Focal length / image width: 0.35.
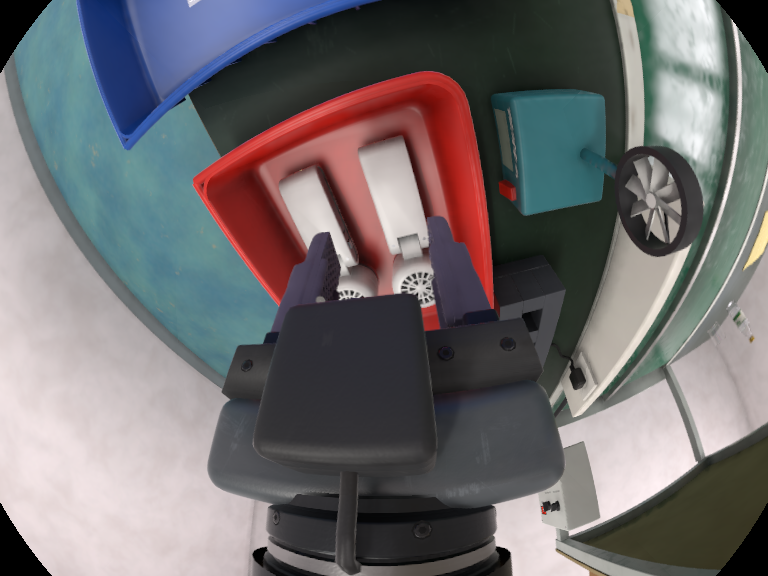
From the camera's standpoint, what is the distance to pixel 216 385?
6.793 feet

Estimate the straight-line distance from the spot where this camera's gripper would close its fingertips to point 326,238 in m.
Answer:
0.033

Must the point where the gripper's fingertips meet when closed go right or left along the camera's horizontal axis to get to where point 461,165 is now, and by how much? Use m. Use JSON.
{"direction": "right", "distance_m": 0.061}

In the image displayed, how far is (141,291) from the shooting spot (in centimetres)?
139.0

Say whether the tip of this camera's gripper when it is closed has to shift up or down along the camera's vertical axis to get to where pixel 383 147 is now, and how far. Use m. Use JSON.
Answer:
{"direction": "up", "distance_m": 0.091}

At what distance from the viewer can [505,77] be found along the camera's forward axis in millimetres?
168

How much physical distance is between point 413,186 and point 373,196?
0.119 feet

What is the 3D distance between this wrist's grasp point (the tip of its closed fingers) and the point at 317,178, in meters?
0.109

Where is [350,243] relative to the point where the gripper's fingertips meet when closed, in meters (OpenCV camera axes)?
(-0.032, -0.018, 0.108)

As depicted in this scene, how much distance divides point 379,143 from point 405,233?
87mm

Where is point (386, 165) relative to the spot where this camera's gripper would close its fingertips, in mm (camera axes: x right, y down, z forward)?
(4, -77, 52)

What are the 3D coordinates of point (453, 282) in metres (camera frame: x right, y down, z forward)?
(0.027, -0.002, 0.102)

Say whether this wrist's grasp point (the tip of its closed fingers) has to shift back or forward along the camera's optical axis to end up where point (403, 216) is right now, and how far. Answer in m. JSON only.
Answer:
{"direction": "forward", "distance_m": 0.079}

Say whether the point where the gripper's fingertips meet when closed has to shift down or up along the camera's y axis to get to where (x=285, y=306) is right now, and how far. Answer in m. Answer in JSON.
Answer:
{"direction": "down", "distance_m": 0.034}

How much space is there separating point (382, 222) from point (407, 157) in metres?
0.064

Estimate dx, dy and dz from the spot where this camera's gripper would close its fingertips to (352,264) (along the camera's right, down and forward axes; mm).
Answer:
(-31, 2, 114)

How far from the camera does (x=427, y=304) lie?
0.913 feet

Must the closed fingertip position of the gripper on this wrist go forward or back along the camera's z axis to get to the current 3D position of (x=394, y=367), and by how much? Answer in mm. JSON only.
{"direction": "back", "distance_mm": 112}

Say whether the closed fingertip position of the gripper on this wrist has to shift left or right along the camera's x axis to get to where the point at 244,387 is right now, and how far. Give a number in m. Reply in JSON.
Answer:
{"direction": "left", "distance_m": 0.040}

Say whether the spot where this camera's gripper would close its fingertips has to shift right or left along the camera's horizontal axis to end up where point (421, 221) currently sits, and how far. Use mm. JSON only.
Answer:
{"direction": "right", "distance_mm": 36}
